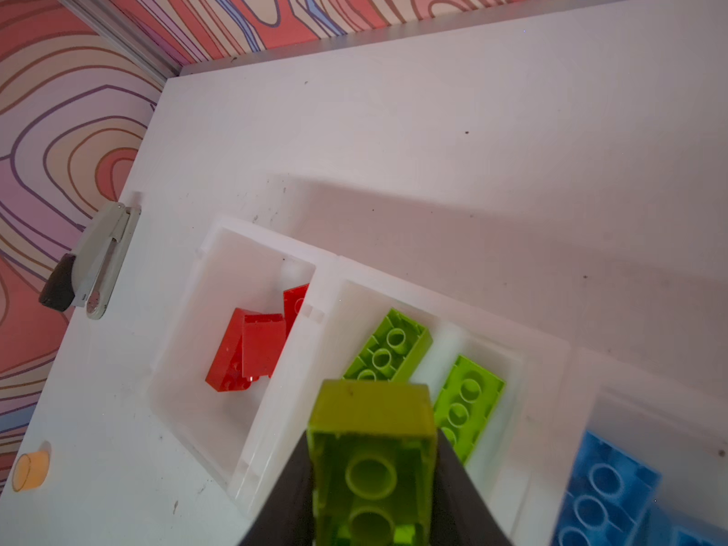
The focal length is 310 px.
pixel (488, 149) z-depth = 0.240m
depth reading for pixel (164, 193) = 0.428m
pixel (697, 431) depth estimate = 0.152m
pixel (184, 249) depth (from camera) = 0.377m
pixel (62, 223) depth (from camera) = 0.470m
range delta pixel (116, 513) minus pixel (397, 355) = 0.114m
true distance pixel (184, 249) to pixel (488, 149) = 0.352m
